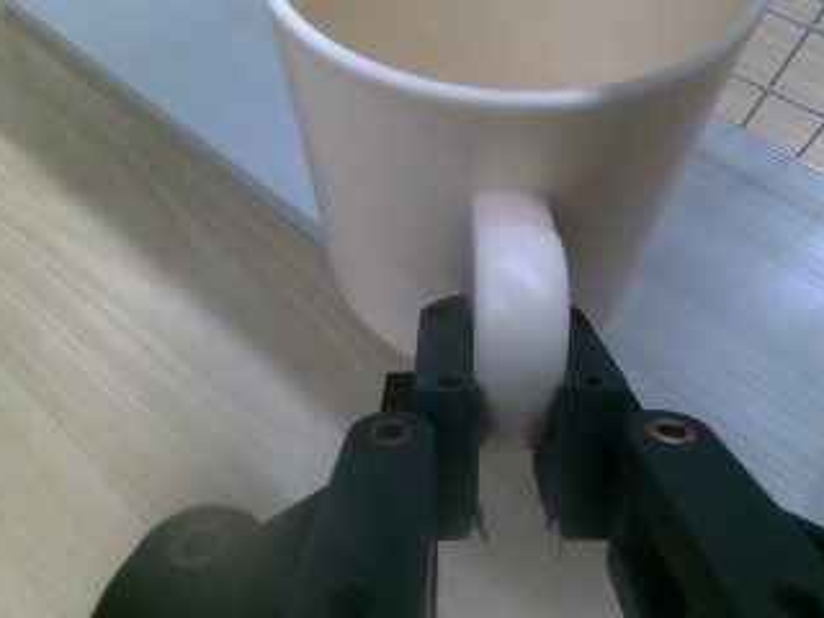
How long is the handle at its longest point?
About 3.7 cm.
Let's figure out how wide the handle is.
About 1.2 cm.
Give me the depth of the cream mug.
About 7.1 cm.
